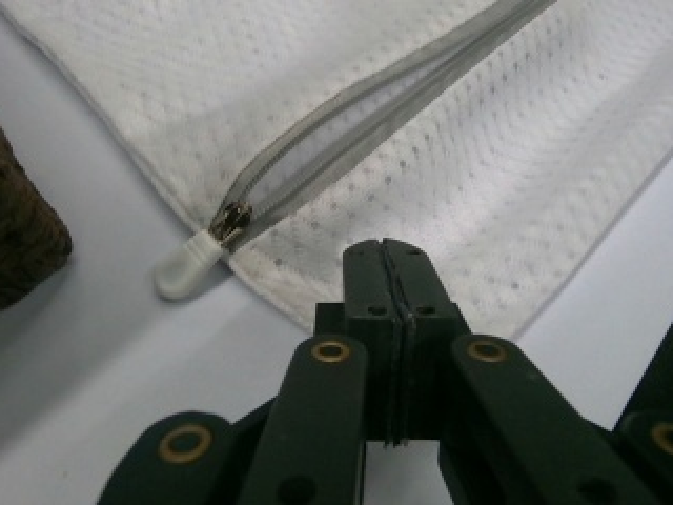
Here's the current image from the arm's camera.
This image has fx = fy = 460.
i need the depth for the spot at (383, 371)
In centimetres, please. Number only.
7.6
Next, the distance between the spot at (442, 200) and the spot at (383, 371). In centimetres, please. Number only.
6.4
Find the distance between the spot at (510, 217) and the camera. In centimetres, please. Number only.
13.5
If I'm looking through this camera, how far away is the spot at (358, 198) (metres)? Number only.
0.114
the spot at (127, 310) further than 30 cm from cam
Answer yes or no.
No
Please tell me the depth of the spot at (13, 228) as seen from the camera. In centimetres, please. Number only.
9.5
